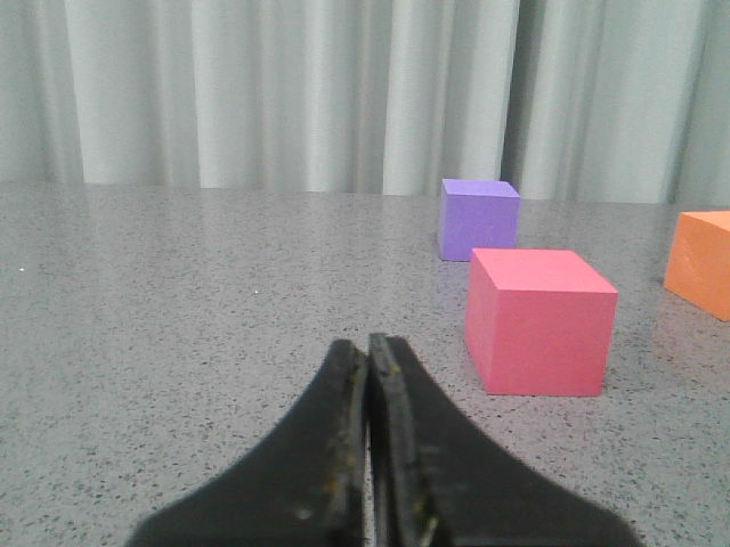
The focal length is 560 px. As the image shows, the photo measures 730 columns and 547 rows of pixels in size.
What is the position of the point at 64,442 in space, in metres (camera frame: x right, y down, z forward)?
(-0.131, 0.085, 0.245)

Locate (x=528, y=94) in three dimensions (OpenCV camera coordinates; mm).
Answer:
(198, -188, 683)

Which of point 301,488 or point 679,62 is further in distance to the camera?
point 679,62

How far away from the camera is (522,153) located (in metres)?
0.705

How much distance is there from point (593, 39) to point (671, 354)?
1.541 feet

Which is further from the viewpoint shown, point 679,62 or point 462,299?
point 679,62

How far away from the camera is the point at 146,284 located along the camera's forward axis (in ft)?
1.344

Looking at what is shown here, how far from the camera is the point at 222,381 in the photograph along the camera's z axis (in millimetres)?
294

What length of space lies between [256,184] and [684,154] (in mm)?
558

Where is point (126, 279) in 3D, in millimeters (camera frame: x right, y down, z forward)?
(-177, 23, 415)

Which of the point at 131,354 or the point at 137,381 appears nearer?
the point at 137,381

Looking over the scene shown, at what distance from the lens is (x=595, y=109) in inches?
27.70

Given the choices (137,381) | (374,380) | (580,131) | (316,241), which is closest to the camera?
(374,380)

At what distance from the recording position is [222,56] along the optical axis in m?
0.659

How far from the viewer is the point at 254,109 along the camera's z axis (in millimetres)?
699

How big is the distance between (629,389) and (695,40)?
520mm

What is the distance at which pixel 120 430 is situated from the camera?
0.255 m

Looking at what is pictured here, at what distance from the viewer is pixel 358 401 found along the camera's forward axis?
0.321ft

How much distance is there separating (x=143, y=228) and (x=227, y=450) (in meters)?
0.345

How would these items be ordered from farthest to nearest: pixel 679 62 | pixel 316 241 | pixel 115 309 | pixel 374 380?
pixel 679 62 > pixel 316 241 > pixel 115 309 > pixel 374 380

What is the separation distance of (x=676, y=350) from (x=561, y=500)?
12.93 inches

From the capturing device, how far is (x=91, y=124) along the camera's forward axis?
2.192 ft

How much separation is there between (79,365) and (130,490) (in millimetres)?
109
